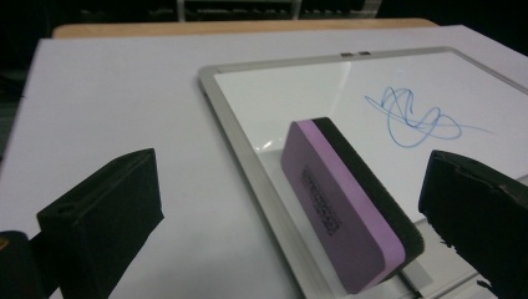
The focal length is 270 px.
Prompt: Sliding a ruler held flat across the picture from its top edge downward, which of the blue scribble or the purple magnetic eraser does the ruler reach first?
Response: The blue scribble

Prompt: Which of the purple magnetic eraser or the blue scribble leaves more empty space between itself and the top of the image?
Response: The purple magnetic eraser

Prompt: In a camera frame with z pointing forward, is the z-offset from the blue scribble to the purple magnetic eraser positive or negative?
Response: Negative

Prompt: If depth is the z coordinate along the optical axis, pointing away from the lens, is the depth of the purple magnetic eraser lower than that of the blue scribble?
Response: Yes

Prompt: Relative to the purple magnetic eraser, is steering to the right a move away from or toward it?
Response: Toward

